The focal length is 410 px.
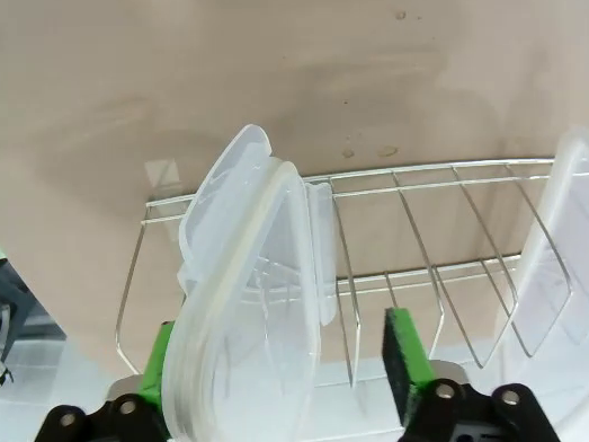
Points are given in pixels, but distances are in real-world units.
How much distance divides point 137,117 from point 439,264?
0.729 ft

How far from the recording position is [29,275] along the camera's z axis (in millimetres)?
284

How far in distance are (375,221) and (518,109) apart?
0.371 ft

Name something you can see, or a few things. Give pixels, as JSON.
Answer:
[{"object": "wire rack", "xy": [443, 270]}, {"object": "clear lid", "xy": [252, 303]}]

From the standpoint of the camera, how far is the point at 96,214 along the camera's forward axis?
0.821ft

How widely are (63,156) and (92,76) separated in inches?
2.28

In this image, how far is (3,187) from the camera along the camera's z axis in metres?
0.234

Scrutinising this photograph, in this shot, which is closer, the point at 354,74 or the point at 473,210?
the point at 354,74

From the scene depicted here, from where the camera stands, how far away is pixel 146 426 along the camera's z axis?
0.280 feet

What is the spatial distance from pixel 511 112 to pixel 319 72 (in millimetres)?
113

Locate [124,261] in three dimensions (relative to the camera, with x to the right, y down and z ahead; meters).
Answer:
(-0.122, 0.028, 0.276)

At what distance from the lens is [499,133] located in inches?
8.53

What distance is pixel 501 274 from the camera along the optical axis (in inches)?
11.32

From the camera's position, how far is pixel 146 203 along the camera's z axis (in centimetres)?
24.6

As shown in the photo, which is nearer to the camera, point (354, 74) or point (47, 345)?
point (354, 74)

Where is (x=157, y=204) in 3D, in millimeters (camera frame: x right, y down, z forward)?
(-86, -11, 246)

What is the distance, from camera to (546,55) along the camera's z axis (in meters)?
0.185

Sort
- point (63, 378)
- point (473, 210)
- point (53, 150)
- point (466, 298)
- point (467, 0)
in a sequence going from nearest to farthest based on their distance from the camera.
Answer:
point (467, 0), point (53, 150), point (473, 210), point (466, 298), point (63, 378)
